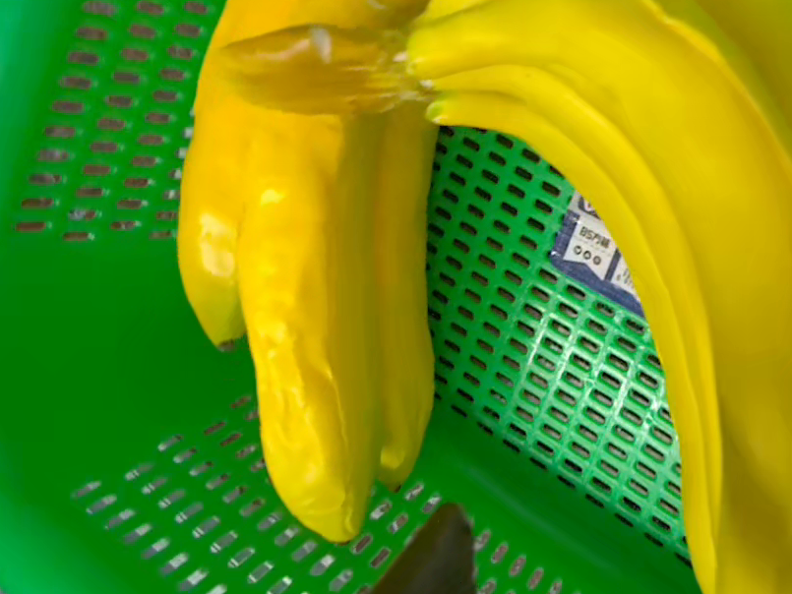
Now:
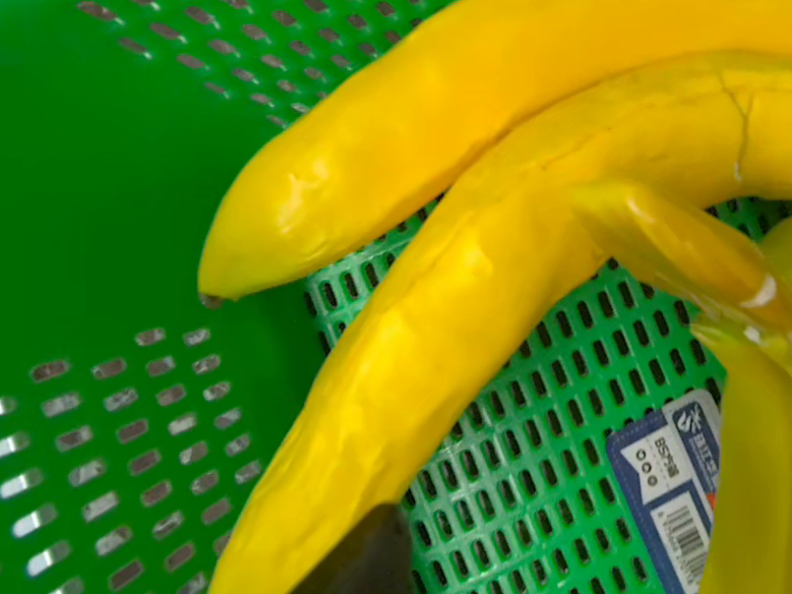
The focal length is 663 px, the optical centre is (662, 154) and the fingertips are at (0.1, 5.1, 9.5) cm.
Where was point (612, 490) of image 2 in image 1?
[579, 289]
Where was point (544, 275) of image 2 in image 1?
[309, 160]
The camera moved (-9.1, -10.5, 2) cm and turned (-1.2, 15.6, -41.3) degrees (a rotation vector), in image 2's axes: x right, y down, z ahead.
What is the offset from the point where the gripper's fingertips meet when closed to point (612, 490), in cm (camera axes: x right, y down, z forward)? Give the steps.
Match in image 1: (579, 289)
Lens distortion: small
Without the rotation = (579, 289) rotated by (1.2, -15.6, 41.3) degrees = (328, 125)
Parallax in y = 125 − 490 = -365 px
Pixels from centre = 125 − 154 = -29 px
Depth = (focal length × move down − pixels from centre × move ahead) / parallax = (663 × (-10.5) − (-29) × 2) / (-365) = (-6961.5 − (-58)) / (-365) = -6903.5 / (-365) = 18.9 cm
Right of the camera ≈ -1.4 cm
Down from the camera ≈ 8.9 cm
From the fingertips = (right, down, depth) − fingertips = (-1.4, 8.9, 18.9) − (0.1, 5.1, 9.5) = (-1.5, 3.8, 9.4) cm
Would the fingertips close on that exact spot? no
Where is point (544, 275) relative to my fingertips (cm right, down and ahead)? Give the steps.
Match in image 1: (309, 160)
Lens distortion: small
Without the rotation = (309, 160) rotated by (1.2, -15.6, 41.3) degrees = (161, -207)
Parallax in y = -207 − 275 = -482 px
Pixels from centre = -207 − 154 = -361 px
Depth = (focal length × move down − pixels from centre × move ahead) / parallax = (663 × (-10.5) − (-361) × 2) / (-482) = (-6961.5 − (-722)) / (-482) = -6239.5 / (-482) = 12.9 cm
Right of the camera ≈ -2.3 cm
Down from the camera ≈ 2.2 cm
From the fingertips = (right, down, depth) − fingertips = (-2.3, 2.2, 12.9) − (0.1, 5.1, 9.5) = (-2.4, -2.9, 3.4) cm
Would the fingertips close on that exact spot? no
